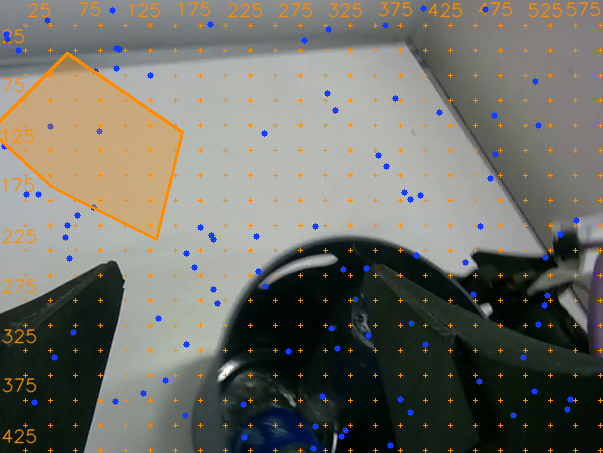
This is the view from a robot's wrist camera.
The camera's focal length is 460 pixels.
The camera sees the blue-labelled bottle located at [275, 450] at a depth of 32 cm.
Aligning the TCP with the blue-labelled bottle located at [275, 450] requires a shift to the right.
